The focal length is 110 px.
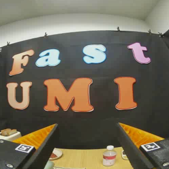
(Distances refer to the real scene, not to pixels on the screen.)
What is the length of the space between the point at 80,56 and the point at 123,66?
1.154 feet

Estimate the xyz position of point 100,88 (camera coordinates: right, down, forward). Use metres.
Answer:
(0.109, 0.033, 0.761)

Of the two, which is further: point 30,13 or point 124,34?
point 30,13

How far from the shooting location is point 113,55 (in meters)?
0.836

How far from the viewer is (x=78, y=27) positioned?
4.798 ft

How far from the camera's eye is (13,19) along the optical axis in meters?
1.414

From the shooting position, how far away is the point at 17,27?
4.609 feet

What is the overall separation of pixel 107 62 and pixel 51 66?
0.439 meters

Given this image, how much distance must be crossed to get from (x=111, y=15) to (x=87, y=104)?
75.64 inches

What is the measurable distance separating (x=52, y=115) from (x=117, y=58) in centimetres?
69.0

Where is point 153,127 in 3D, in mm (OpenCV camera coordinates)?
(518, 365, 657)

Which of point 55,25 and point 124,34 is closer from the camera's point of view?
point 124,34

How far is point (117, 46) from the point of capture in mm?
863

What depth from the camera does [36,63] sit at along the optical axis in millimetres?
869

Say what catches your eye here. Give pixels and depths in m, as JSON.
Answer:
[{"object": "wooden table", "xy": [81, 161], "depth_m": 0.527}, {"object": "plate", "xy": [56, 152], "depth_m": 0.601}, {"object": "toaster", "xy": [7, 134], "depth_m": 0.514}]

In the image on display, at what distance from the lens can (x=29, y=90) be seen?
0.800 meters

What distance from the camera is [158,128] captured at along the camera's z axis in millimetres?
649

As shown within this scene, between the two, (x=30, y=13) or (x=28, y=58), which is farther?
(x=30, y=13)
